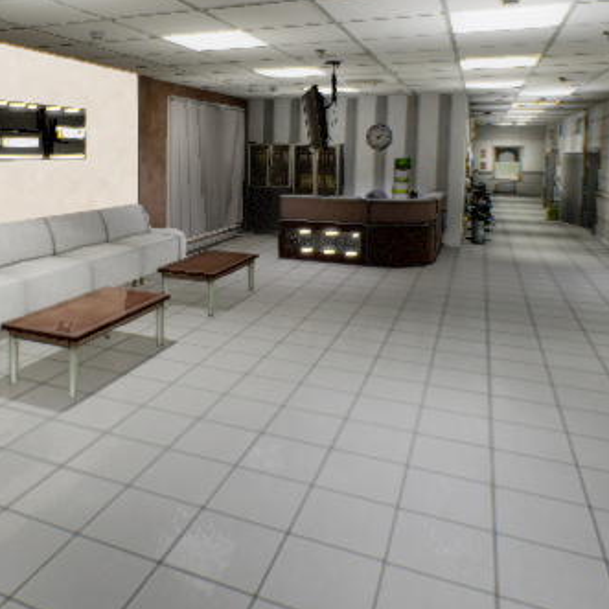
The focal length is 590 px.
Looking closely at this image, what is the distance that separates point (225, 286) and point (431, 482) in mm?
5327

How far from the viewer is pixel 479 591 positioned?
321 centimetres

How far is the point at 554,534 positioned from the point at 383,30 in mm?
4626

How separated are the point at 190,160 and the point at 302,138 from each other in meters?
3.68

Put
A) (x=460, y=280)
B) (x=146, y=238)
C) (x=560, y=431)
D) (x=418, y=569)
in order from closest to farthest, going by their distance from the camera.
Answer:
1. (x=418, y=569)
2. (x=560, y=431)
3. (x=146, y=238)
4. (x=460, y=280)

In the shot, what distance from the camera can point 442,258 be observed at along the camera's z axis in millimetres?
11991

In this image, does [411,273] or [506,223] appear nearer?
[411,273]

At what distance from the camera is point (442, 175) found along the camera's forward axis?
13307mm

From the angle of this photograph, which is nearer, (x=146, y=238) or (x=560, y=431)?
(x=560, y=431)

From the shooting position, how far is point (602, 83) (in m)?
11.1

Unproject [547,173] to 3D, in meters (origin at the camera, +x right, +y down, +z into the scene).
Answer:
(8.84, -5.10, 23.32)

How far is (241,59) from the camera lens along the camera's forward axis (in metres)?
7.69

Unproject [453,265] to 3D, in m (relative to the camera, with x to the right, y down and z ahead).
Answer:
(2.59, -0.81, 11.28)

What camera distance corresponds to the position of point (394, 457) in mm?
4348

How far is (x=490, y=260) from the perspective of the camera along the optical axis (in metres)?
12.0

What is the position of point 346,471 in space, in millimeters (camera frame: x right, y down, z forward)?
(224, 1014, 4104)

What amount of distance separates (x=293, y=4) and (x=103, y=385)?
367cm

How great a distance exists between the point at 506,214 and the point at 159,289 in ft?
50.8

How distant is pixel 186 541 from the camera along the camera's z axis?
10.7 ft

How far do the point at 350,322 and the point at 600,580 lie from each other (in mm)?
4208

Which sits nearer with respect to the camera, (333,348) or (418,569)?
(418,569)

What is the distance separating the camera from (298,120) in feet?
45.2

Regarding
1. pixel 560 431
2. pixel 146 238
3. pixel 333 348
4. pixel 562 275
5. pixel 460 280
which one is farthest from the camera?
pixel 562 275
